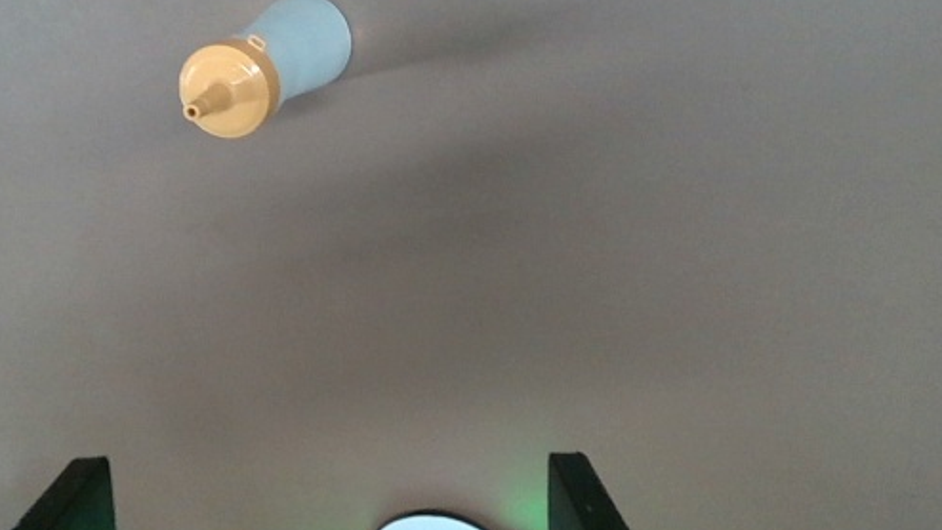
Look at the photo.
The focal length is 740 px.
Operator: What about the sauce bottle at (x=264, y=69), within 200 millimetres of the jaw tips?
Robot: No
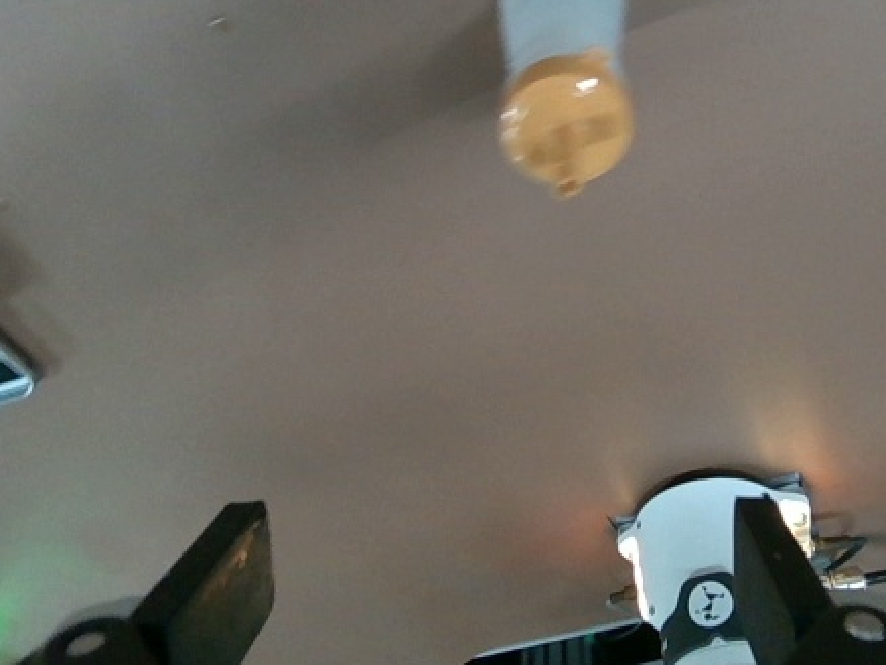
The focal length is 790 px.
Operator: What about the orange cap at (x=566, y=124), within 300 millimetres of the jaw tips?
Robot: Yes
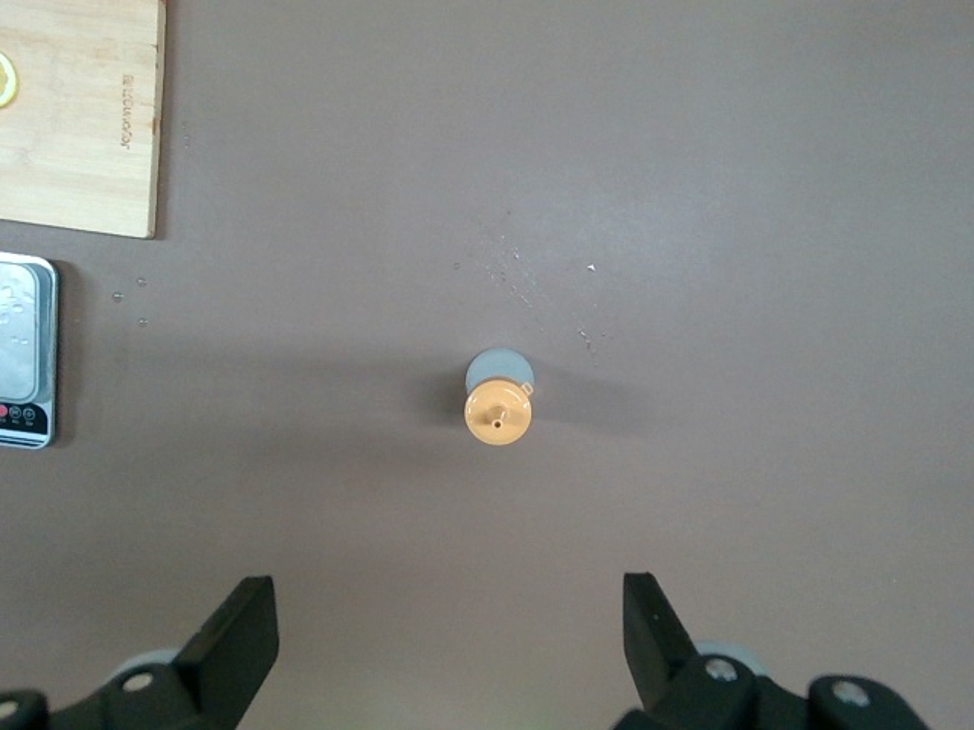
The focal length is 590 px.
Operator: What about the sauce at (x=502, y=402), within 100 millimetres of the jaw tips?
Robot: No
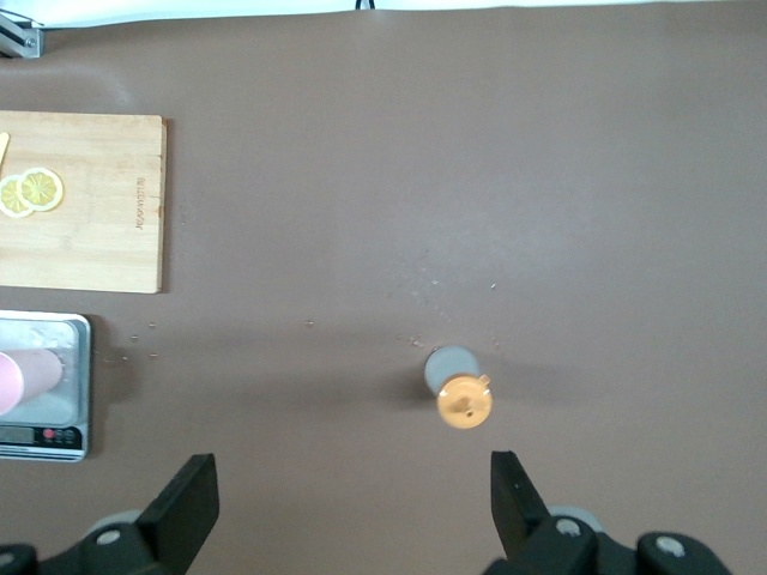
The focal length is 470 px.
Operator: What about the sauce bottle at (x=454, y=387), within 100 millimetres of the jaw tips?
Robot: No
